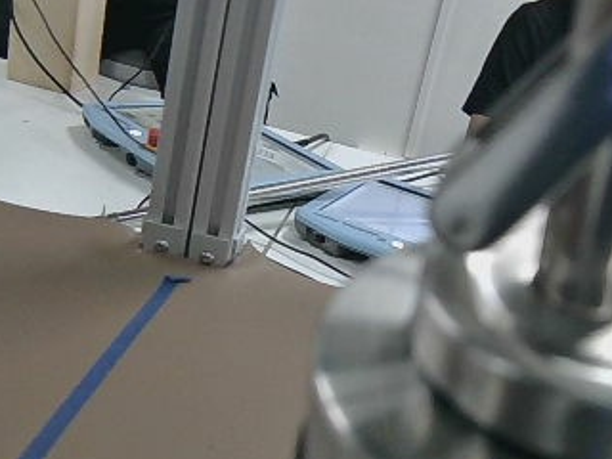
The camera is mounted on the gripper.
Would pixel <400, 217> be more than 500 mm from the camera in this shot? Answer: Yes
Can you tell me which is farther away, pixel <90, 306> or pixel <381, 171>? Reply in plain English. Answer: Probably pixel <381, 171>.
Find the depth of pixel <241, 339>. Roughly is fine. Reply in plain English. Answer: Close to 552 mm.
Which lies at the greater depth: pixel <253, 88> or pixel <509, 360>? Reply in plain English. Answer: It would be pixel <253, 88>.
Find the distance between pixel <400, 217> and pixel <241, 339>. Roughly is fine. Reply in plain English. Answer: ~481 mm
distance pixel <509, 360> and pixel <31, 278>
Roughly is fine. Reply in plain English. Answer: Around 491 mm.
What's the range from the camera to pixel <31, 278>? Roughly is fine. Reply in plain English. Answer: Around 575 mm.
